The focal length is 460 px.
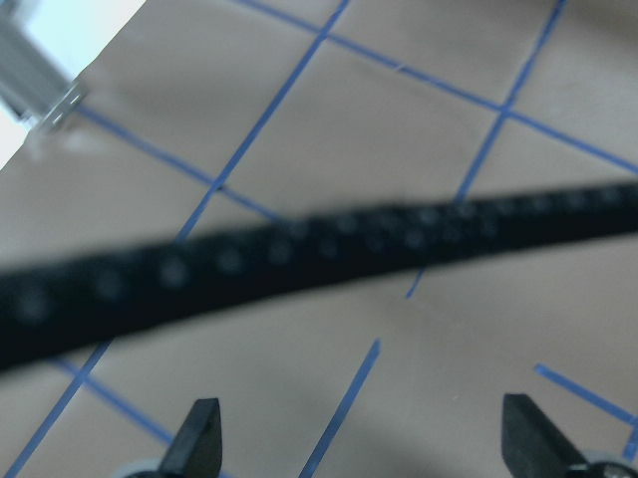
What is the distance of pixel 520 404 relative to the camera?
13.5 centimetres

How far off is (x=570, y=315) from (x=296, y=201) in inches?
11.82

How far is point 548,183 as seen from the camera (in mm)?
496

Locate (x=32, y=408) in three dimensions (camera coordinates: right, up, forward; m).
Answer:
(-0.285, -0.166, 0.454)

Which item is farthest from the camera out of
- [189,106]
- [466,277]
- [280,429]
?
[189,106]

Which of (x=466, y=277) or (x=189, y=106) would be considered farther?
(x=189, y=106)

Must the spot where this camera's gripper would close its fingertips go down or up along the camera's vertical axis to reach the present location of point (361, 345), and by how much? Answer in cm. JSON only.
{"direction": "down", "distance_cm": 4.5}

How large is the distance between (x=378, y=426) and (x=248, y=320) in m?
0.162

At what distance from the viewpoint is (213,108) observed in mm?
550

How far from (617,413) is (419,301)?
0.204m

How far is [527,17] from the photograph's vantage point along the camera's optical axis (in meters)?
0.565

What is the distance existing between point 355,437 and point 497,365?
5.97 inches

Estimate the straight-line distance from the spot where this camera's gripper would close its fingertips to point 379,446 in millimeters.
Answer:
300

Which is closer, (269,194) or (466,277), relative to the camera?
(466,277)

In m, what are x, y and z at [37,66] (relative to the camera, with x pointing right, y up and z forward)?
(-0.321, 0.197, 0.519)

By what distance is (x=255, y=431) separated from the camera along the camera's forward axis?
436mm

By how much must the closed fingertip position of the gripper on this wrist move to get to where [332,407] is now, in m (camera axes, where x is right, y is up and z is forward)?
(-0.002, -0.101, 0.279)

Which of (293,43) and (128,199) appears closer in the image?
(128,199)

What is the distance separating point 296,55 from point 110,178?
0.265m

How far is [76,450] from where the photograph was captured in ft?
1.445

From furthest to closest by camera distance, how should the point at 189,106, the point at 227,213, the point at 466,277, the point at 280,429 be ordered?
the point at 189,106
the point at 227,213
the point at 466,277
the point at 280,429

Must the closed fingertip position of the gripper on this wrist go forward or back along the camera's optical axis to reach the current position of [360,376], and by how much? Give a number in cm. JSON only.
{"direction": "forward", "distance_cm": 28.6}

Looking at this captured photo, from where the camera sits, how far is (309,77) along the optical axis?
0.556 m

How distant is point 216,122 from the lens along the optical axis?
54.3cm

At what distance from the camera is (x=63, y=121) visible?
0.553 m

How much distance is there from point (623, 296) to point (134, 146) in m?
0.548

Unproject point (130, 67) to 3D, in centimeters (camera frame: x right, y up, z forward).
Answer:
(-23.9, 21.7, 57.5)
